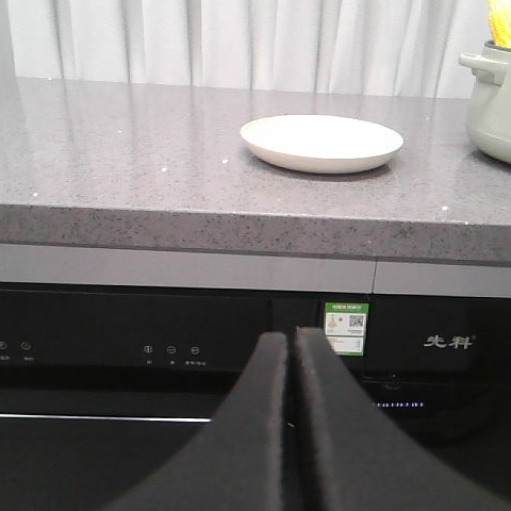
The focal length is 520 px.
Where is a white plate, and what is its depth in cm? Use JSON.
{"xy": [322, 141], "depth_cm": 69.5}
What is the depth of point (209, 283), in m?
0.52
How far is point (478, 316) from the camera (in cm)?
54.3
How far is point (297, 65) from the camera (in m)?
1.04
